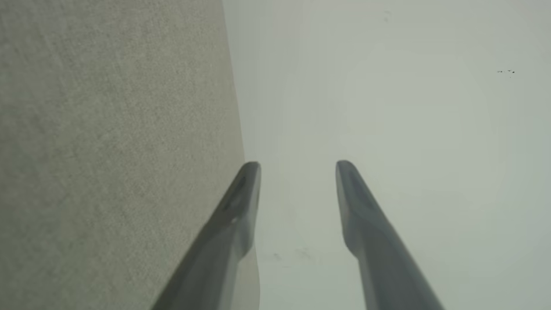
[request] Distance of the spot at pixel <277, 259> from the lens? Reply in plain English.
[reply] Somewhere near 968 millimeters.
[request] Distance of the spot at pixel <168, 167> from the lens? Reply in plain English.
[reply] Somewhere near 228 millimeters.
[request] Distance of the spot at pixel <408, 177> from the lens? Reply in plain English.
[reply] Somewhere near 688 millimeters.
[request] Distance of the spot at pixel <34, 159> from the lens? Reply in plain English.
[reply] Somewhere near 132 millimeters.
[request] Distance of the spot at pixel <451, 186> from the lens? Reply in plain English.
[reply] Somewhere near 679 millimeters.
